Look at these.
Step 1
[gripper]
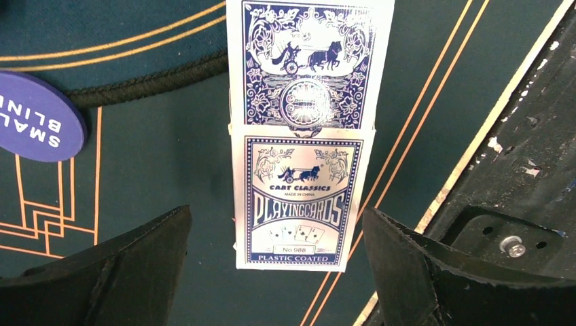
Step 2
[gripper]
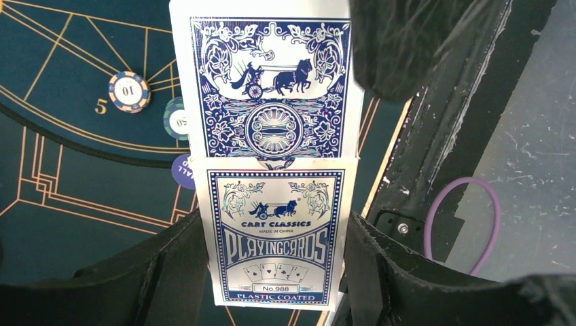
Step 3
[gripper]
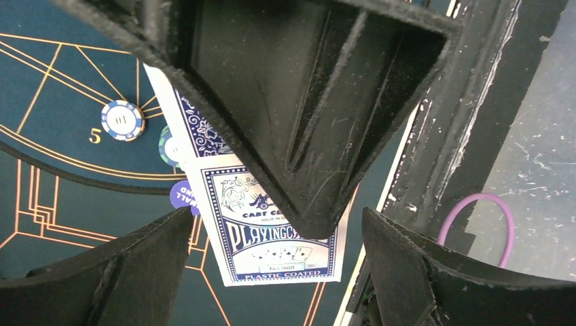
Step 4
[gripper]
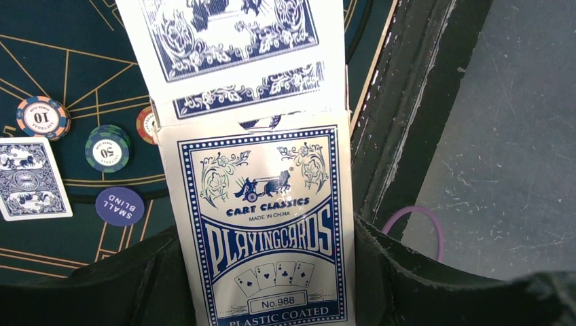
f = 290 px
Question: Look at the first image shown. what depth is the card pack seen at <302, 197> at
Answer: ~14.7 cm

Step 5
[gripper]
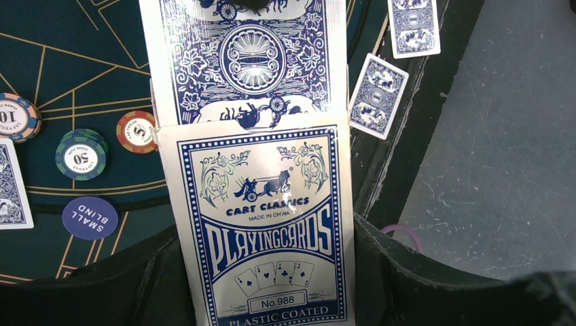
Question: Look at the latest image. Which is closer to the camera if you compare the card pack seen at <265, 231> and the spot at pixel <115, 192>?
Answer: the card pack seen at <265, 231>

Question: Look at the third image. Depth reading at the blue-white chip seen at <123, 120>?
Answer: ~29.4 cm

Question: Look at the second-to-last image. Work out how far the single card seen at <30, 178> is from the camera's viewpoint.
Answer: ~28.5 cm

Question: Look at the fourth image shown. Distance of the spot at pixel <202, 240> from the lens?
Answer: ~9.9 cm

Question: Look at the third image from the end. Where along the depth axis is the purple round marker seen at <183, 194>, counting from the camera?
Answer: ~33.0 cm

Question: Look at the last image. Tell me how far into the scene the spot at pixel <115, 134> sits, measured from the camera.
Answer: ~28.0 cm

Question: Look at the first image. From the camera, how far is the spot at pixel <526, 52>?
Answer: ~13.9 cm

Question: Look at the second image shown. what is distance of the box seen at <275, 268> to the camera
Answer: ~13.2 cm

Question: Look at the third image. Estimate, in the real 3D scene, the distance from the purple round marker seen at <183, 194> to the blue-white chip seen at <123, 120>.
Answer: ~9.9 cm

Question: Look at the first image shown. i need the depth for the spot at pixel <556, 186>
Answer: ~17.1 cm

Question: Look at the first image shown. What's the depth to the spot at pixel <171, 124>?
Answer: ~14.7 cm

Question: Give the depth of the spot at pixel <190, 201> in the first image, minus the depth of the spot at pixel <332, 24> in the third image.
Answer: 10.3 cm

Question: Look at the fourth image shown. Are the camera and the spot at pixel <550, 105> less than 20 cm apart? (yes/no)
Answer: no

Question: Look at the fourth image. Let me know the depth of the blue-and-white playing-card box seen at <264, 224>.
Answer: ~10.2 cm

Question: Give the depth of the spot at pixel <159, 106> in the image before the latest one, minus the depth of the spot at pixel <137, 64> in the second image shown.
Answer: -22.5 cm

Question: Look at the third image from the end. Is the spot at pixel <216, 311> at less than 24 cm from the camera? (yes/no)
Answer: no

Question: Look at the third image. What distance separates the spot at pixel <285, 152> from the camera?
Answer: ~8.5 cm

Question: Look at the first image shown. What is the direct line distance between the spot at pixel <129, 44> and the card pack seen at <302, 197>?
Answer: ~10.5 cm

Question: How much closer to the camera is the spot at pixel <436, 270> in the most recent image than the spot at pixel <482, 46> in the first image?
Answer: 6.4 cm

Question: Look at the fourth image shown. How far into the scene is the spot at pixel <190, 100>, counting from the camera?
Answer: ~9.0 cm

